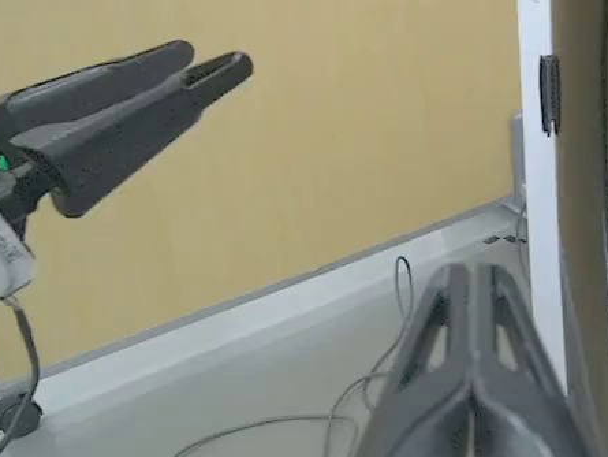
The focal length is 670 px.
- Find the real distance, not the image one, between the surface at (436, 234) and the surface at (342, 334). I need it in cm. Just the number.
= 30
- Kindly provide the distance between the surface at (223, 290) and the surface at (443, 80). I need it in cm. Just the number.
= 52
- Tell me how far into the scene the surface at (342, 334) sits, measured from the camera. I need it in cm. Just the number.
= 114
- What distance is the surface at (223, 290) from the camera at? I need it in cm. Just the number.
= 115
